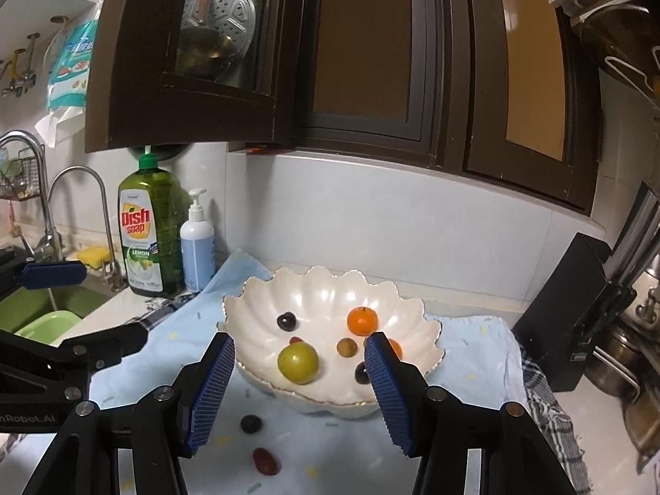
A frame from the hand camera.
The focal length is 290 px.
[request] If this photo were rotated 360 degrees, which side would the green dish soap bottle at (152, 243) be on, left or right?
[reply] Left.
[request] To set a cup at the far right of the pair in the image, next to which object should it go, the green dish soap bottle at (152, 243) or the green fruit at (297, 362)?
[reply] The green fruit.
[request] When a scanner sweeps this picture from top to bottom, does it reach the red grape at (265, 460) earlier than the white pump bottle at (197, 243)?
[reply] No.
[request] If you stood in front of the camera looking at it, would the white pump bottle at (197, 243) be on your right?
[reply] Yes.
[request] If you extend the line from the white pump bottle at (197, 243) through the green fruit at (297, 362) beyond the green fruit at (297, 362), does it keep heading right or left horizontally?
[reply] Right.
